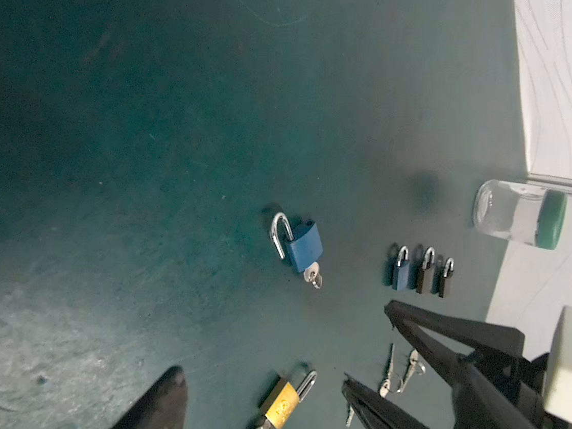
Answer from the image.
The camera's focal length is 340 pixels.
<question>Is the claim 'the black padlock at [427, 266] is nearer the camera than the small blue padlock at [305, 249]' true?</question>
<answer>no</answer>
<question>After rotating the frame by 180°, which direction from the small blue padlock at [305, 249], left or right, would you look to find the black padlock at [427, 266]?</question>
<answer>left</answer>
<question>If we cropped this photo down to only its left half, would the black padlock at [427, 266] still be in it?</question>
<answer>no</answer>
<question>If a ripple spread out evenly in all directions from the camera, which object would it pass second, the black padlock at [427, 266] or the small blue padlock at [305, 249]?</question>
<answer>the black padlock</answer>
